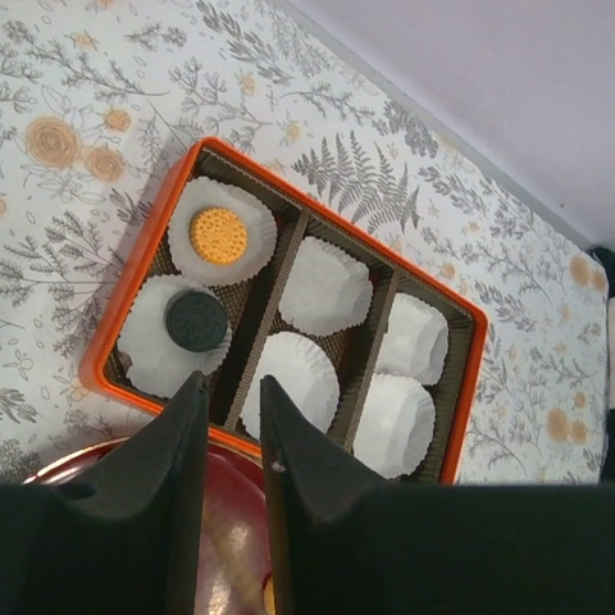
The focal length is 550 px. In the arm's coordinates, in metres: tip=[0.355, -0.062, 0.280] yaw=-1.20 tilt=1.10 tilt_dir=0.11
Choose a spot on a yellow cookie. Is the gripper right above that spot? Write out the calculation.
Yellow cookie: at (215, 231)
Spot straight below the gripper: (62, 395)
Offset right in the image ~ 0.108 m
Offset up in the image ~ 0.132 m
Image right, in the arm's axes = (cos(yaw), sin(yaw)) = (cos(-1.20), sin(-1.20)) = (0.362, -0.932)
Image up, in the arm's axes = (-sin(yaw), cos(yaw)) = (0.932, 0.362)
Move = offset right * image right + offset up * image up = 0.108 * (0.362, -0.932) + 0.132 * (0.932, 0.362) = (0.162, -0.053) m
Target = tip + move = (0.355, -0.062) + (0.162, -0.053) = (0.517, -0.115) m
Distance to move = sqrt(0.162**2 + (-0.053)**2) = 0.170 m
Lined up (within 0.02 m)? 0.170 >= 0.02, so no
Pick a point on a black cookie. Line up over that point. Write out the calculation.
Black cookie: at (197, 326)
Spot straight below the gripper: (62, 395)
Offset right in the image ~ 0.094 m
Offset up in the image ~ 0.054 m
Image right, in the arm's axes = (cos(yaw), sin(yaw)) = (cos(-1.20), sin(-1.20)) = (0.362, -0.932)
Image up, in the arm's axes = (-sin(yaw), cos(yaw)) = (0.932, 0.362)
Move = offset right * image right + offset up * image up = 0.094 * (0.362, -0.932) + 0.054 * (0.932, 0.362) = (0.084, -0.068) m
Target = tip + move = (0.355, -0.062) + (0.084, -0.068) = (0.439, -0.130) m
Distance to move = sqrt(0.084**2 + (-0.068)**2) = 0.108 m
Lined up to begin with (within 0.02 m)? 0.108 >= 0.02, so no
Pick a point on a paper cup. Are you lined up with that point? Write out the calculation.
Paper cup: at (326, 300)
Spot straight below the gripper: (62, 395)
Offset right in the image ~ 0.214 m
Offset up in the image ~ 0.085 m
Image right, in the arm's axes = (cos(yaw), sin(yaw)) = (cos(-1.20), sin(-1.20)) = (0.362, -0.932)
Image up, in the arm's axes = (-sin(yaw), cos(yaw)) = (0.932, 0.362)
Move = offset right * image right + offset up * image up = 0.214 * (0.362, -0.932) + 0.085 * (0.932, 0.362) = (0.157, -0.169) m
Target = tip + move = (0.355, -0.062) + (0.157, -0.169) = (0.512, -0.231) m
Distance to move = sqrt(0.157**2 + (-0.169)**2) = 0.231 m
Lined up (within 0.02 m)? 0.231 >= 0.02, so no
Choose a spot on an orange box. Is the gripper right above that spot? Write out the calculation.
Orange box: at (215, 160)
Spot straight below the gripper: (62, 395)
Offset right in the image ~ 0.098 m
Offset up in the image ~ 0.181 m
Image right, in the arm's axes = (cos(yaw), sin(yaw)) = (cos(-1.20), sin(-1.20)) = (0.362, -0.932)
Image up, in the arm's axes = (-sin(yaw), cos(yaw)) = (0.932, 0.362)
Move = offset right * image right + offset up * image up = 0.098 * (0.362, -0.932) + 0.181 * (0.932, 0.362) = (0.204, -0.026) m
Target = tip + move = (0.355, -0.062) + (0.204, -0.026) = (0.559, -0.088) m
Distance to move = sqrt(0.204**2 + (-0.026)**2) = 0.206 m
Lined up (within 0.02 m)? 0.206 >= 0.02, so no
